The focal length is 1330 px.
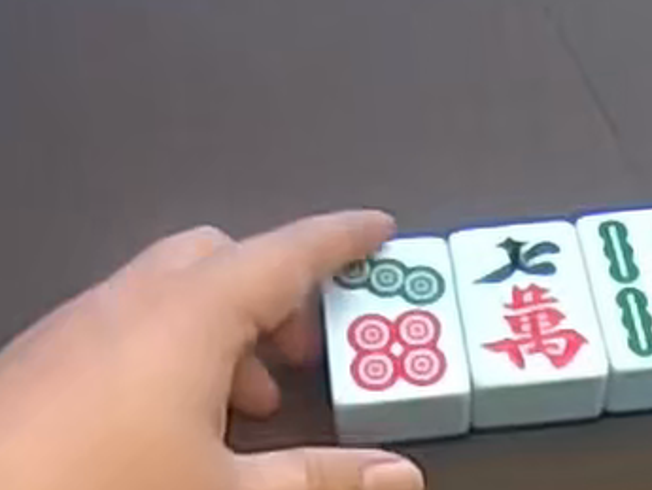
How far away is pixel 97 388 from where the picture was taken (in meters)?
0.294

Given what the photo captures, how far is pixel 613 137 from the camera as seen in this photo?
17.42 inches

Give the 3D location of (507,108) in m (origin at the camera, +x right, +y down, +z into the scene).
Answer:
(0.064, -0.048, 0.467)

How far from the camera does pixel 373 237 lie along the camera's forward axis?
0.373m

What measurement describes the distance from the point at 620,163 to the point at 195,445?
0.651 feet

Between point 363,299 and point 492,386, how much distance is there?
44 millimetres

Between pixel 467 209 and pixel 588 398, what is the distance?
0.102 m

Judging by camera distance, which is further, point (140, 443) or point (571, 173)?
point (571, 173)

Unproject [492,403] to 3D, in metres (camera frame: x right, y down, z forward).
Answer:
(0.046, 0.044, 0.371)

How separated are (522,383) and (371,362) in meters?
0.041

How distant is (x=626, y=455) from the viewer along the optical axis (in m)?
0.371

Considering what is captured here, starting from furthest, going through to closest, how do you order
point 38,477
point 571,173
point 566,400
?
point 571,173
point 566,400
point 38,477

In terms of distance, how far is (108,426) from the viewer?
0.290 m

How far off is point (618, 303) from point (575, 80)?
0.114 m

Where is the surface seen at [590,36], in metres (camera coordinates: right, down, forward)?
(0.094, -0.073, 0.464)

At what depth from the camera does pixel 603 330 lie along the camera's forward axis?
14.36 inches

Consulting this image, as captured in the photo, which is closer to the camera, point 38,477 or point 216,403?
point 38,477

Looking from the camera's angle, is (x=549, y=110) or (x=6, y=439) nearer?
(x=6, y=439)

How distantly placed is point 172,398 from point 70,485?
0.107 feet

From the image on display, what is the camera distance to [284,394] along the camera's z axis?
1.261 ft

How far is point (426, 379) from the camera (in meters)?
0.360

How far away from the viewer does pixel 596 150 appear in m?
0.444

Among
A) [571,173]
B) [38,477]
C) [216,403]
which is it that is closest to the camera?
[38,477]
